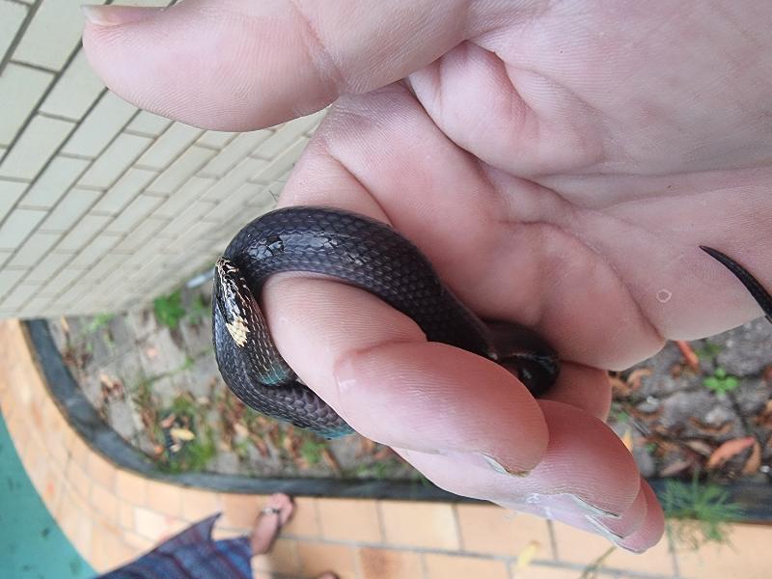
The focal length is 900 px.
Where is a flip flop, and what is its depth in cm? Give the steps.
Location: (278, 522)
Opposite edges: (268, 552), (289, 497)
Size in pixels = sqrt((289 - 268)^2 + (552 - 497)^2) = 59 px
Actual size: about 19.0 cm
Depth = focal length * actual size / size in pixels = 900 * 19.0 / 59 = 289.8 cm
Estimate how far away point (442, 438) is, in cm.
147.2
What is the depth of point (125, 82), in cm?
152.3
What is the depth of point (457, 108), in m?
1.66
